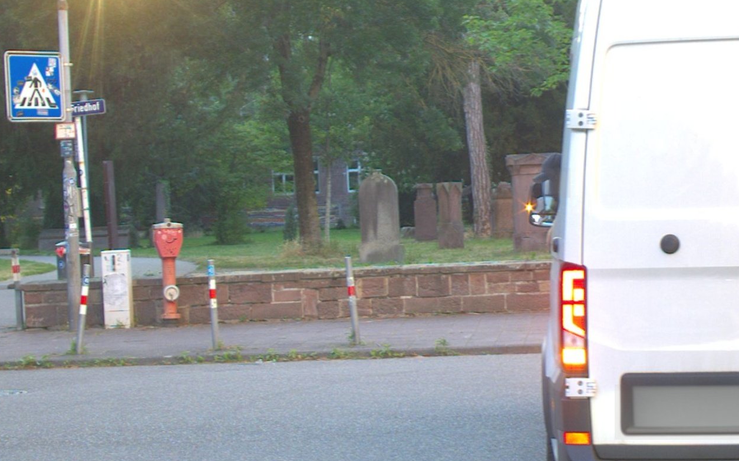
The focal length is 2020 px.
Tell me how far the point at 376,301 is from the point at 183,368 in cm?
447

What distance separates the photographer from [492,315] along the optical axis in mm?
23969

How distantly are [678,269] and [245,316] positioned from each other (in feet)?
56.3

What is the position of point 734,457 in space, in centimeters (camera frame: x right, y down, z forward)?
(139, 86, 767)

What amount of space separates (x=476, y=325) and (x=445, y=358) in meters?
3.03

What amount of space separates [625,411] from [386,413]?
719 centimetres

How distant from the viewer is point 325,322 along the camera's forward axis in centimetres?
2418

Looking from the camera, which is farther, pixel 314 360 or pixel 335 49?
pixel 335 49

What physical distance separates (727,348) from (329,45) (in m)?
41.1

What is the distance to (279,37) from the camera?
3971cm

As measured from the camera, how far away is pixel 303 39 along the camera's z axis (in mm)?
44686

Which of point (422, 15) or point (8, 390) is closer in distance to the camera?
point (8, 390)

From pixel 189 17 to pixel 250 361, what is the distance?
67.7ft

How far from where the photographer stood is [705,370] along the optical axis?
768cm

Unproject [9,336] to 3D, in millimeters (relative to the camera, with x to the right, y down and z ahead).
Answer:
(-4347, 1273, 24541)

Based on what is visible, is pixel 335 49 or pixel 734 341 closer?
pixel 734 341

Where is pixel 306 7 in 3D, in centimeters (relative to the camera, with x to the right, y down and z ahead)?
(-123, -430, 3926)

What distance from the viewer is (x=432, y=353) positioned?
20.9 m

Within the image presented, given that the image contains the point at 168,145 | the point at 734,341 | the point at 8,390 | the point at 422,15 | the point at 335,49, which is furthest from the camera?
the point at 168,145

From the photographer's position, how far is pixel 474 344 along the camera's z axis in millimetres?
21254

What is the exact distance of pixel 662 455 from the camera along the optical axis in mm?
7710

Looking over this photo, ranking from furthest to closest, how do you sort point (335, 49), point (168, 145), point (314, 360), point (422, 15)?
point (168, 145)
point (335, 49)
point (422, 15)
point (314, 360)

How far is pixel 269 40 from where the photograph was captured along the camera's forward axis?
4039cm
